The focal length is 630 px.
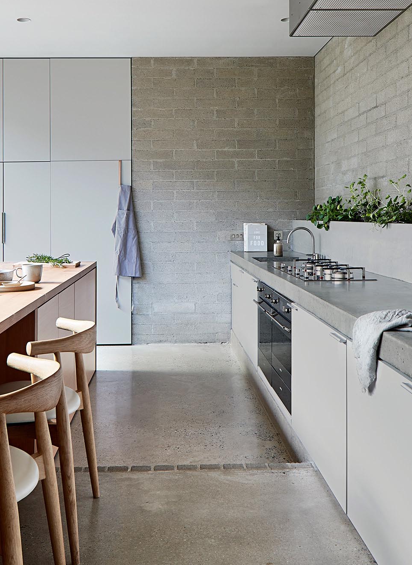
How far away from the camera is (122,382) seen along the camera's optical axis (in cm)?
464

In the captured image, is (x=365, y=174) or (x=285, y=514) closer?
(x=285, y=514)

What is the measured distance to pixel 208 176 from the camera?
236 inches

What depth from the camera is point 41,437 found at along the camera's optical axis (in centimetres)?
187

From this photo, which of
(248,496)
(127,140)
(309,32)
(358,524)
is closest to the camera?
(358,524)

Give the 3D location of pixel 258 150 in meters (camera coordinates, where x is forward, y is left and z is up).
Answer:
(6.01, -0.51, 1.27)

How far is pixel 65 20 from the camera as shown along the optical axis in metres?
4.80

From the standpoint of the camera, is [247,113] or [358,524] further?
[247,113]

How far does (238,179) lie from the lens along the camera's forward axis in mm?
6020

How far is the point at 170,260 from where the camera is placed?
19.9 ft

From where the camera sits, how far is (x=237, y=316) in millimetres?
5467

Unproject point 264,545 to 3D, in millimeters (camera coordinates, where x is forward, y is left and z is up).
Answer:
(2249, -202, -909)

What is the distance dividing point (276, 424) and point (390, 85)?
2.18m

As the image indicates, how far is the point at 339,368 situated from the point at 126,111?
4269 mm

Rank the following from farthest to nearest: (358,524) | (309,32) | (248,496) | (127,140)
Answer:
(127,140) → (309,32) → (248,496) → (358,524)

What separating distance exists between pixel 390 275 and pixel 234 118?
302 centimetres

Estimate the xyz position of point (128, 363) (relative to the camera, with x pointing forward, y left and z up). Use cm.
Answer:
(530, 65, -67)

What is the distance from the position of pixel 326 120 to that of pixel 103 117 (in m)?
2.08

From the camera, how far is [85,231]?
6.02m

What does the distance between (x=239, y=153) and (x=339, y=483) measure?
4.14 m

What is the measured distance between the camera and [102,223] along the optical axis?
6007 mm

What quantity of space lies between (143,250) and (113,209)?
1.59 feet

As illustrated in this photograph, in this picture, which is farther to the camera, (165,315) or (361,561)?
(165,315)
